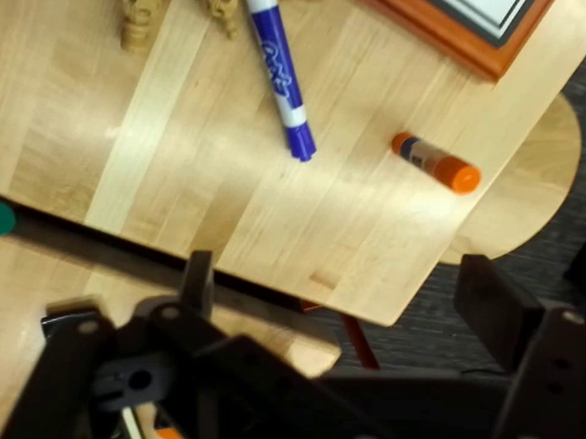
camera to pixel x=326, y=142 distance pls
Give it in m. 0.330 m
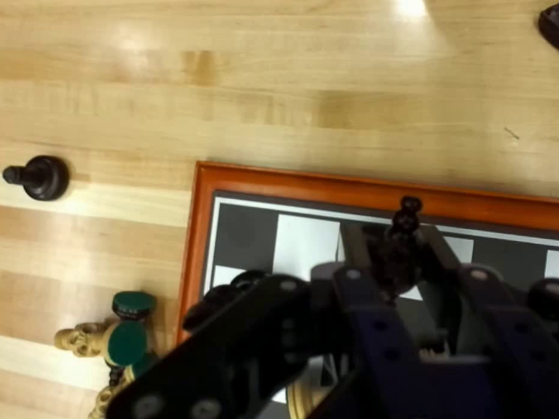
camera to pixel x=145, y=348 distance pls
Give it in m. 0.310 m
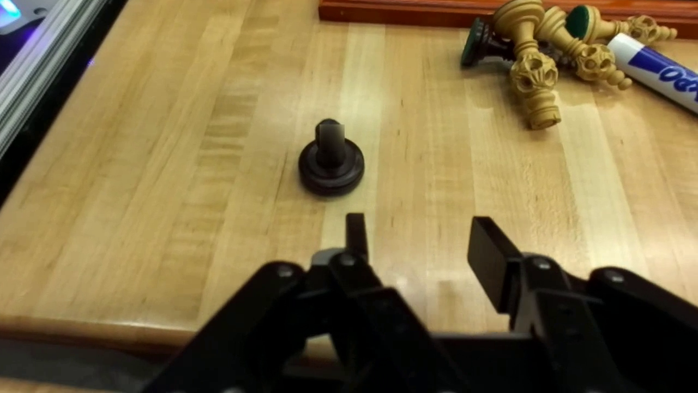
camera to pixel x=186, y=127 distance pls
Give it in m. 0.246 m
